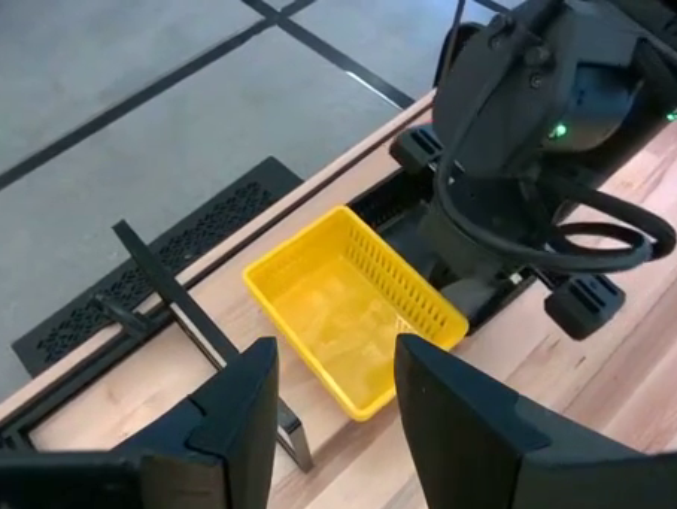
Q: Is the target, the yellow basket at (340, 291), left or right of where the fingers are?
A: Right.
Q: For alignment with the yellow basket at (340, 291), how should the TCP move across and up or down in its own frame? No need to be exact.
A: Right 4 cm and down 12 cm.
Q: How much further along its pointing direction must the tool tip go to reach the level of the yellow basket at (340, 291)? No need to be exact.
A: 33 cm.
